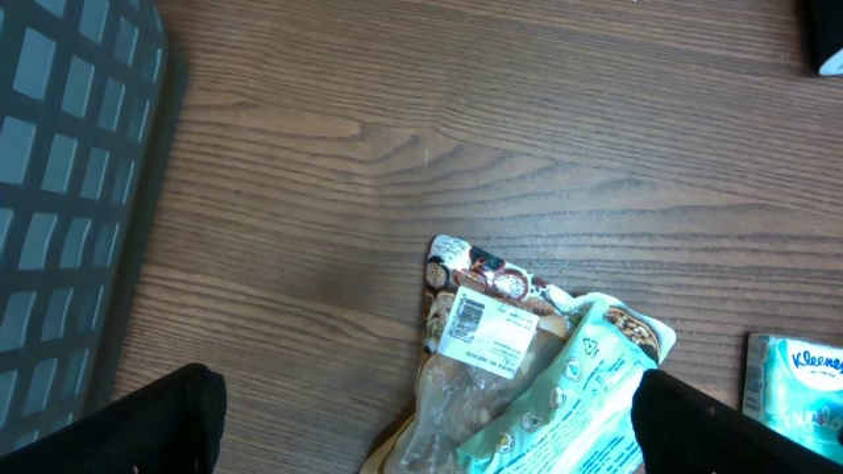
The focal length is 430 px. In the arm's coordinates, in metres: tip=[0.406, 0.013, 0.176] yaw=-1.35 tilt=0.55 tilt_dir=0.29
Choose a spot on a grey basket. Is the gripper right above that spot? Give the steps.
Grey basket: at (83, 46)
Going straight down, the gripper lands at: (432, 321)
Gap right in the picture ≈ -0.156 m
Gap up in the picture ≈ 0.125 m
Picture right, in the arm's axes = (cos(yaw), sin(yaw)) = (cos(-1.35), sin(-1.35)) = (0.219, -0.976)
Picture up, in the arm's axes = (-sin(yaw), cos(yaw)) = (0.976, 0.219)
Move = gap right × picture right + gap up × picture up = -0.156 × (0.219, -0.976) + 0.125 × (0.976, 0.219) = (0.088, 0.180) m
New position = tip + move = (0.406, 0.013) + (0.088, 0.180) = (0.494, 0.193) m
Distance to move = √(0.088² + 0.180²) = 0.200 m
Lined up (within 0.02 m)? 0.200 ≥ 0.02, so no
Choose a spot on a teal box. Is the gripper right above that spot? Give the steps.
Teal box: at (794, 366)
Going straight down, the gripper lands at: (432, 321)
Gap right in the picture ≈ 0.209 m
Gap up in the picture ≈ -0.023 m
Picture right, in the arm's axes = (cos(yaw), sin(yaw)) = (cos(-1.35), sin(-1.35)) = (0.219, -0.976)
Picture up, in the arm's axes = (-sin(yaw), cos(yaw)) = (0.976, 0.219)
Move = gap right × picture right + gap up × picture up = 0.209 × (0.219, -0.976) + (-0.023) × (0.976, 0.219) = (0.023, -0.209) m
New position = tip + move = (0.406, 0.013) + (0.023, -0.209) = (0.429, -0.196) m
Distance to move = √(0.023² + (-0.209)²) = 0.210 m
Lined up (within 0.02 m)? 0.210 ≥ 0.02, so no
